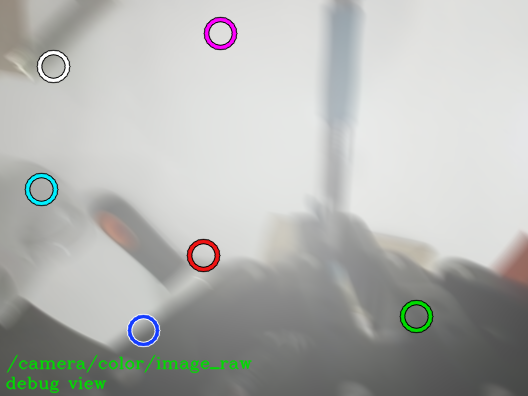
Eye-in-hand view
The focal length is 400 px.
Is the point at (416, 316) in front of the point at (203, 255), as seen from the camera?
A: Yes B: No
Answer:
A
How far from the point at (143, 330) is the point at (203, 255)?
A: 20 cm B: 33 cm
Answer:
B
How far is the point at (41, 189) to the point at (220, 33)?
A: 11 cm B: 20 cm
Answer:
B
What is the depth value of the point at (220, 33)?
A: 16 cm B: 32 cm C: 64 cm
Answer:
B
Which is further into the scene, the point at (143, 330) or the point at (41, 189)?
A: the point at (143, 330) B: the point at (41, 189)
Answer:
B
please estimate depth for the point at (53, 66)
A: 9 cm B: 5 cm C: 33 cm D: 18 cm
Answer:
C
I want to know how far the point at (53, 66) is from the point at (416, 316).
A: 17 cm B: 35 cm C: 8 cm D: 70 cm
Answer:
B
